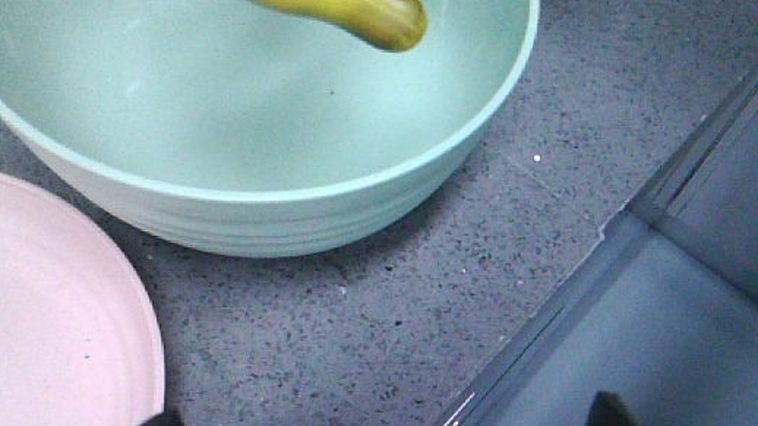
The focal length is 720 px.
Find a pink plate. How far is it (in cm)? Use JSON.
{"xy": [50, 349], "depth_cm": 26.9}
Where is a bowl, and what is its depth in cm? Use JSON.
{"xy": [236, 128], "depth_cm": 32.0}
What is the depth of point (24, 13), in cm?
26.4
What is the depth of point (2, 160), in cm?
30.9
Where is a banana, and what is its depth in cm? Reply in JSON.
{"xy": [385, 18], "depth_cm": 17.2}
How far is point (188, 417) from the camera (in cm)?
26.7
